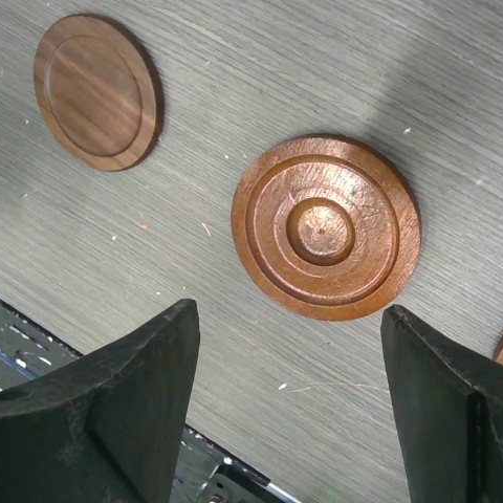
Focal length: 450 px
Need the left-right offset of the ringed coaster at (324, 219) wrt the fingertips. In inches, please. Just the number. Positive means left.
-0.7
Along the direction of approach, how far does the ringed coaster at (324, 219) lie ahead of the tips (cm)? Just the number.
9.7
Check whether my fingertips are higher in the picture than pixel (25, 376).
yes
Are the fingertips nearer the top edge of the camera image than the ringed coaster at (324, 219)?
no
